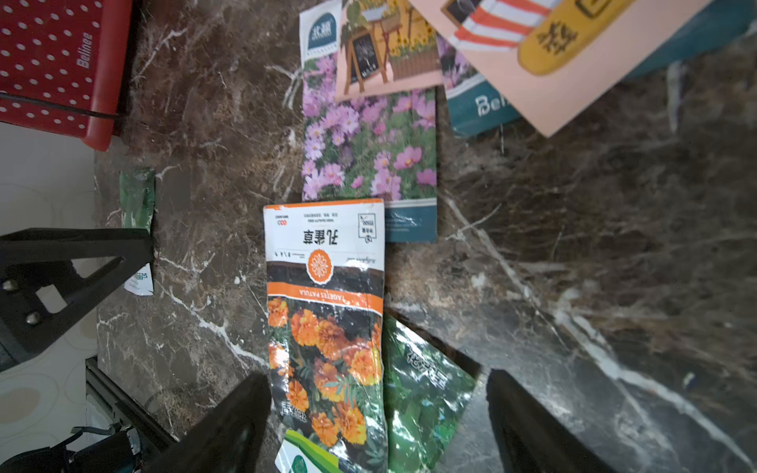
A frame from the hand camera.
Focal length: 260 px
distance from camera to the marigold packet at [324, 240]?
7.6 inches.

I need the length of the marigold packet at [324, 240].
6.9 inches.

